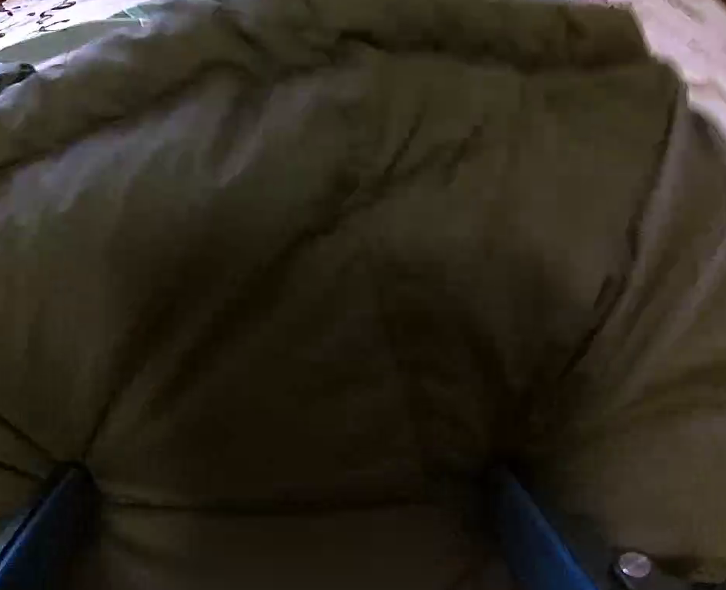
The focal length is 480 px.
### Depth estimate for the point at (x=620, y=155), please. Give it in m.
0.104 metres

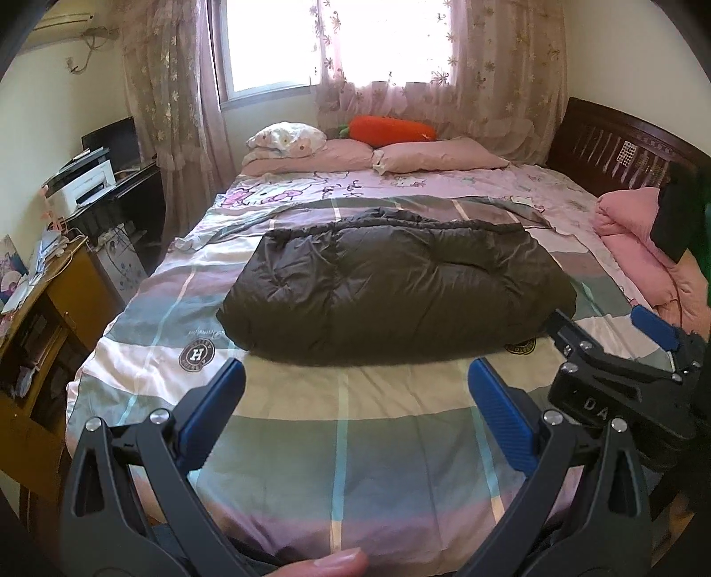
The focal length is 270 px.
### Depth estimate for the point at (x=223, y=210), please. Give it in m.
0.942 metres

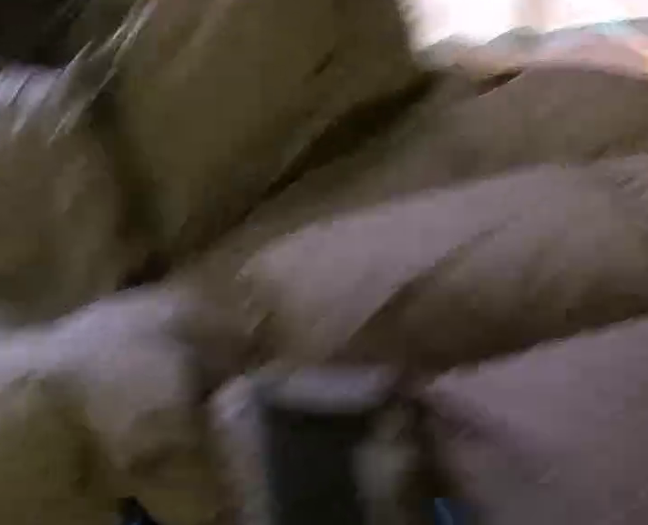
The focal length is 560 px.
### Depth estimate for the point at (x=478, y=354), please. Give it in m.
0.121 metres

